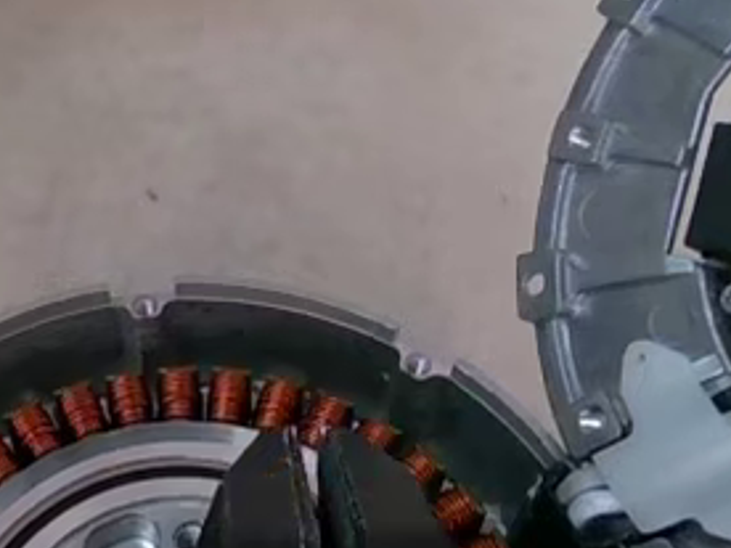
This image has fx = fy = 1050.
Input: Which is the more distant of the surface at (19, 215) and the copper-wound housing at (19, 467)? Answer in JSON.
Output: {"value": "surface at (19, 215)"}
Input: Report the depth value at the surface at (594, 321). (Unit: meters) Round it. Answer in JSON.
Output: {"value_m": 0.11}
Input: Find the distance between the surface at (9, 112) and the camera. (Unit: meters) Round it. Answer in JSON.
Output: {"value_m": 0.18}
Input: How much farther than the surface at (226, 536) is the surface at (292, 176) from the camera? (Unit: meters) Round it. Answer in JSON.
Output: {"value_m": 0.10}
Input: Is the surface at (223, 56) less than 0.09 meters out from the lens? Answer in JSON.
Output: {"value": false}
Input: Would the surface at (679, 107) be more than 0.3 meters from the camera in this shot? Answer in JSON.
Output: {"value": false}
